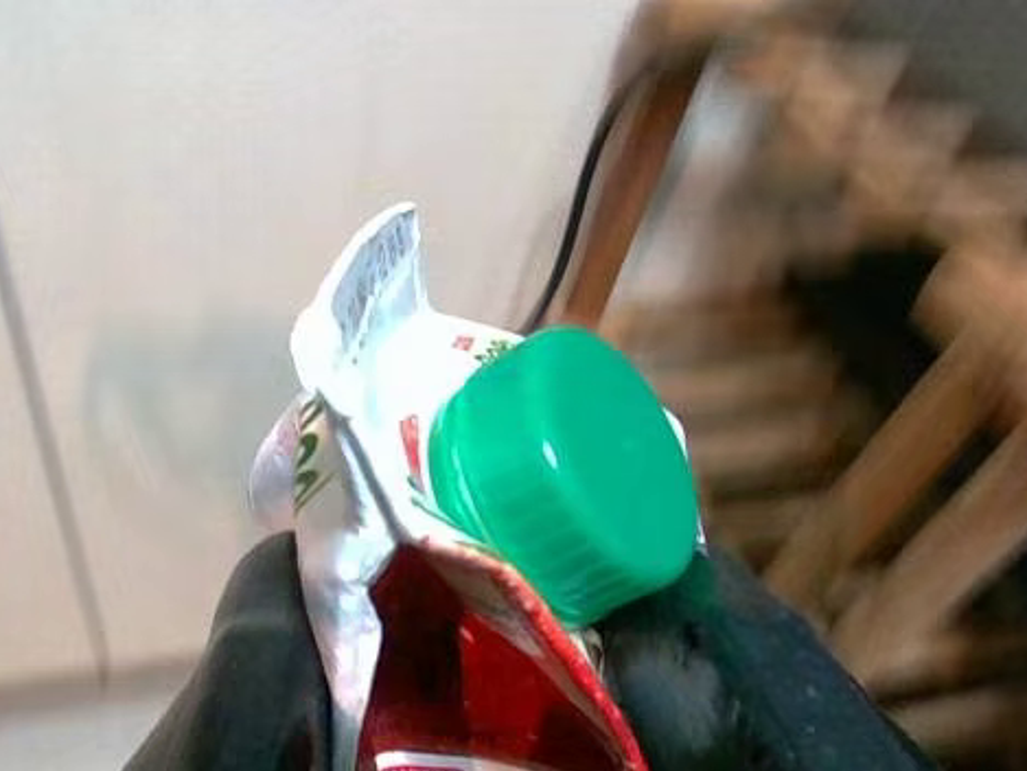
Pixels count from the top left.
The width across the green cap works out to 25 millimeters.
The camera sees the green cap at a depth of 70 millimeters.
